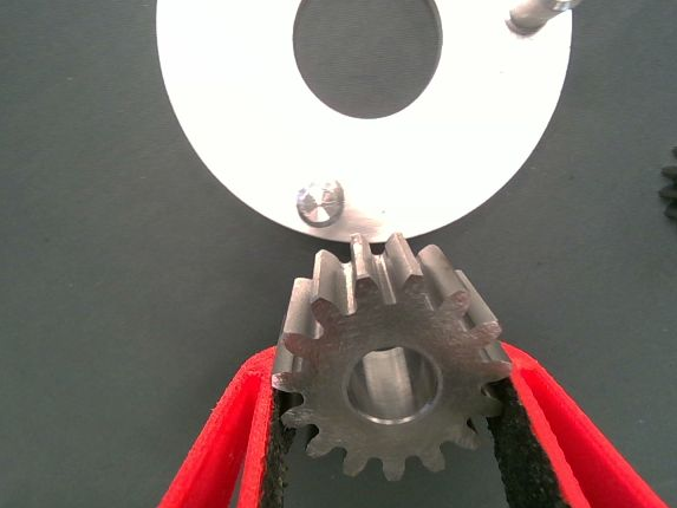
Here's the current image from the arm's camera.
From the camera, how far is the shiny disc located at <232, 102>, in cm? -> 15.1 centimetres
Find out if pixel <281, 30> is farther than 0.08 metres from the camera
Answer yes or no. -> yes
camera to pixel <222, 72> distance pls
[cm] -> 14.9 centimetres
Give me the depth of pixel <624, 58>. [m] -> 0.158 metres
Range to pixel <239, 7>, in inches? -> 5.7 inches
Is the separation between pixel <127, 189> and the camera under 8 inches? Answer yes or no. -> yes
